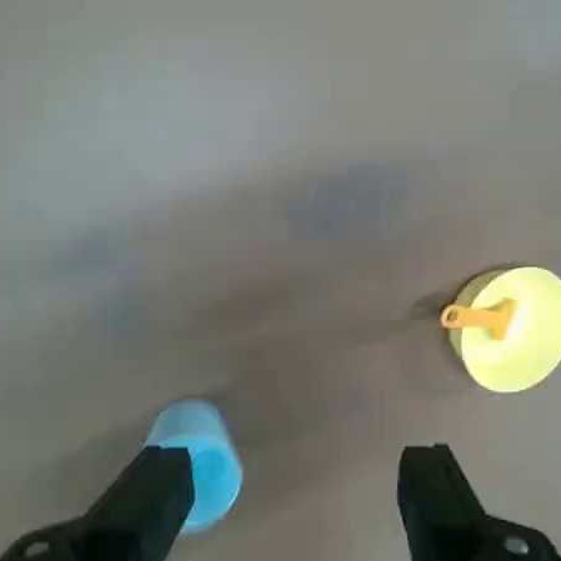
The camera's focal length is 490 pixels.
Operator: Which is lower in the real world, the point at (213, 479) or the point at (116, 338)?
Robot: the point at (116, 338)
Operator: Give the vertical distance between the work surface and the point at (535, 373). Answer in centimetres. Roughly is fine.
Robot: 4 centimeters
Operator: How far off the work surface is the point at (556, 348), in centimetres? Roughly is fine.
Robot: 4 centimeters
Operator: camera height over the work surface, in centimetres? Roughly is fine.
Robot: 40 centimeters
